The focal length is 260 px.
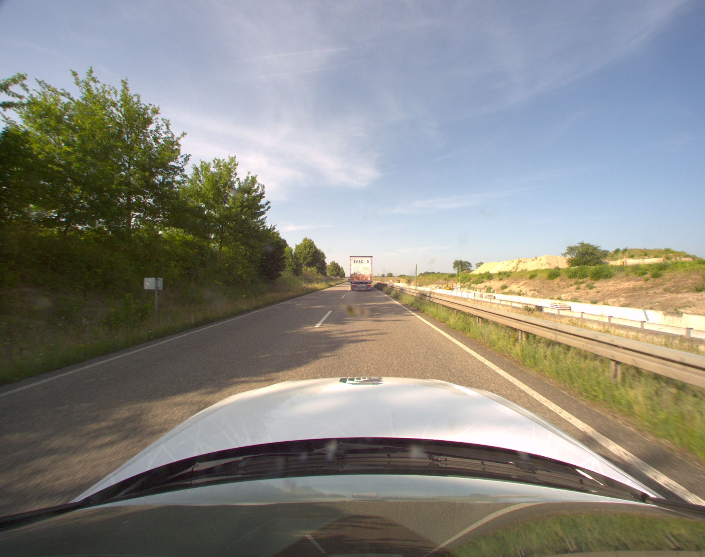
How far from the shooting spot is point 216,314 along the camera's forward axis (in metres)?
10.6

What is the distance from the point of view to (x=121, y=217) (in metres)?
9.56

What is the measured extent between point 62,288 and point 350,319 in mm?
9593

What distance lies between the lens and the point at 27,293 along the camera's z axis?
8.03 metres

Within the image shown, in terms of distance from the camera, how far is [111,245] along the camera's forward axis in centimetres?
1129

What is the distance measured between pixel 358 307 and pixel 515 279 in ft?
265

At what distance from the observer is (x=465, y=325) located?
738cm

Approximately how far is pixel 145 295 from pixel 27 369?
27.5ft

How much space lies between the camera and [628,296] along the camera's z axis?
40.3m

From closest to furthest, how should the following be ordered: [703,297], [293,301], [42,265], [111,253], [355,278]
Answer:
[42,265] < [111,253] < [293,301] < [355,278] < [703,297]

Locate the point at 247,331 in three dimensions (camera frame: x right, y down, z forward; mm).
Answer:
(-3320, 1613, 7952)

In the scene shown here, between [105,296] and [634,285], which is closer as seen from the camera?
[105,296]

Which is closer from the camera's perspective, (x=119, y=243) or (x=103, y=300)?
(x=103, y=300)

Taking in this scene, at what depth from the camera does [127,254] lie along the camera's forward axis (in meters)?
11.6

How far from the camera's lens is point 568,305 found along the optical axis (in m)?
37.7

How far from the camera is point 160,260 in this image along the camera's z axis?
12.5 metres

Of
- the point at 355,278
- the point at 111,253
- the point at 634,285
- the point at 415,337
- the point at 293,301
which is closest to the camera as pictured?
the point at 415,337

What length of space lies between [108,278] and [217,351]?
7.94 m

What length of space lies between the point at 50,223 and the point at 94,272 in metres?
2.35

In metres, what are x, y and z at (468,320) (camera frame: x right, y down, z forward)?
(3.04, 1.17, 7.22)

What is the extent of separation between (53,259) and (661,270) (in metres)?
68.4

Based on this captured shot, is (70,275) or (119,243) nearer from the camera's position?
(70,275)

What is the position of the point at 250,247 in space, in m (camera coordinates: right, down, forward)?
(-8.90, -2.42, 22.03)
